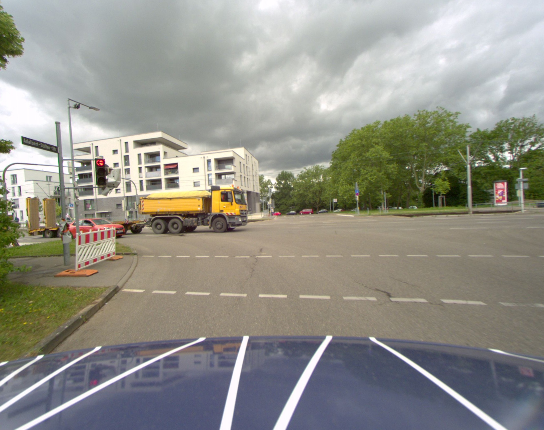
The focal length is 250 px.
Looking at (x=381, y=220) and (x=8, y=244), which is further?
(x=381, y=220)

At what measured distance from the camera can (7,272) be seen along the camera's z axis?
418 cm

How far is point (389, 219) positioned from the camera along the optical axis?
26.0m

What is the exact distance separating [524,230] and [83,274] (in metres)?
18.0

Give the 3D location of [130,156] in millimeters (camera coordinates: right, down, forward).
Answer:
(-30937, -12711, 49976)

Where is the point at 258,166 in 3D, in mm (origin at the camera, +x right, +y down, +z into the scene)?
(-4704, -14949, 76203)

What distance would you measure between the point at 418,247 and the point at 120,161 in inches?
2272

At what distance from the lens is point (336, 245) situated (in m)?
10.1

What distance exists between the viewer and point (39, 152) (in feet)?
19.7

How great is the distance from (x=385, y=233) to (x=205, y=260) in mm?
9491

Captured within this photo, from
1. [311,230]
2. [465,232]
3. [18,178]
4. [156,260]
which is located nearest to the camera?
[156,260]

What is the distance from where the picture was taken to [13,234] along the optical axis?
193 inches

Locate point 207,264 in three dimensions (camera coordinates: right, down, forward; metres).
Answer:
(-2.06, 1.54, 7.55)

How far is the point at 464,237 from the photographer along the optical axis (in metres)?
11.1

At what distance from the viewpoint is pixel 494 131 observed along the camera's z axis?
47.4 m

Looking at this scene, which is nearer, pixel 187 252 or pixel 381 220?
pixel 187 252

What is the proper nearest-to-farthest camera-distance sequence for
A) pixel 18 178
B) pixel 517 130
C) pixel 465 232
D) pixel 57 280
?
pixel 57 280
pixel 465 232
pixel 517 130
pixel 18 178

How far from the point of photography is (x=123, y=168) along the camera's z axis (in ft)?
165

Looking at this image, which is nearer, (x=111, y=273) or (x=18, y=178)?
(x=111, y=273)

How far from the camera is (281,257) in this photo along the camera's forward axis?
27.1 feet

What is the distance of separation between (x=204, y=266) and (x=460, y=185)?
62.4 metres

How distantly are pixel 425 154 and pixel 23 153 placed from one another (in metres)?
57.0

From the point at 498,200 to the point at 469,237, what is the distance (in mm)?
41956
